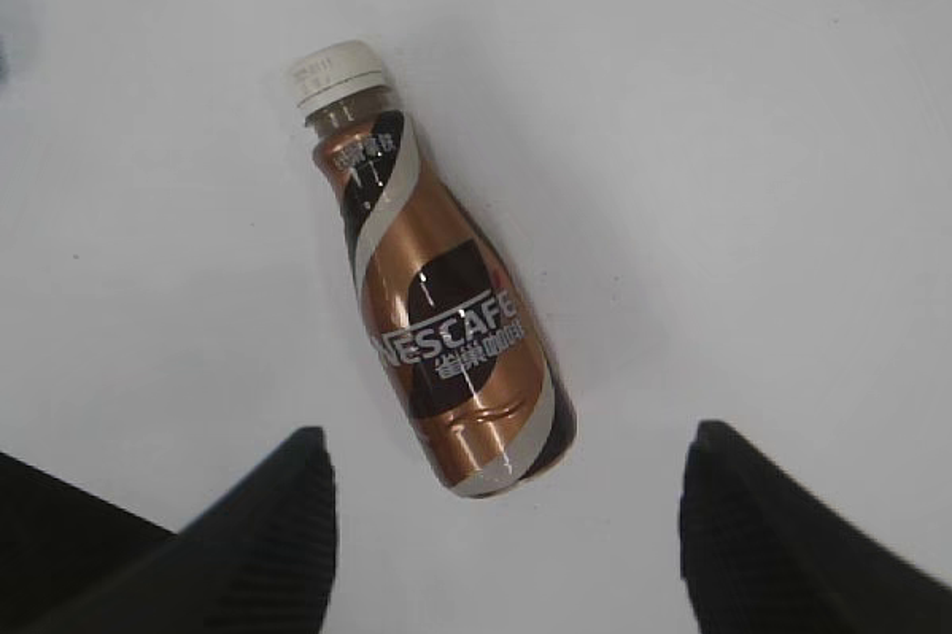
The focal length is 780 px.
Input: gripper axis vs the coffee bottle at [453, 332]: inside 1 in?
Output: No.
Input: How far does the TCP still need to travel forward to reach the level of the coffee bottle at [453, 332]? Use inches.
Output: 5.2 in.
